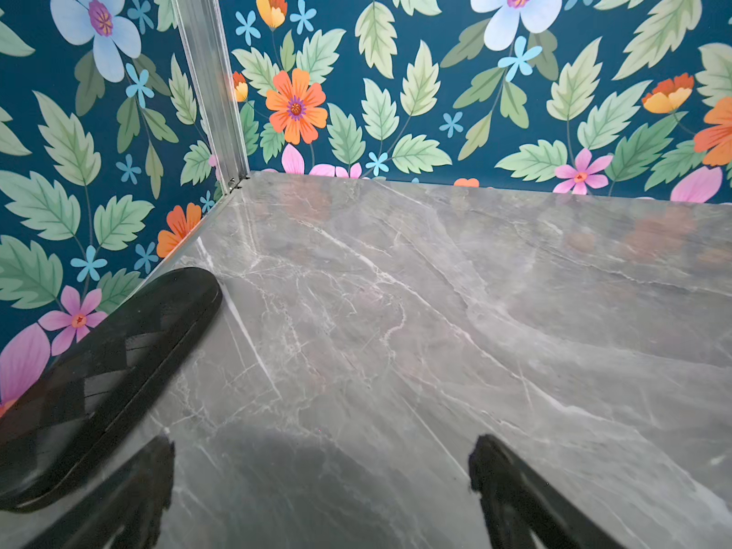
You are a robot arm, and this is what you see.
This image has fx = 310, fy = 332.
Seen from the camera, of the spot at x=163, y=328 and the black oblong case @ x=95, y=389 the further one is the spot at x=163, y=328.
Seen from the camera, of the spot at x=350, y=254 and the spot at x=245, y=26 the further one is the spot at x=245, y=26.
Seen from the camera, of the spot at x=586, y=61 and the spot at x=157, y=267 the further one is the spot at x=586, y=61.
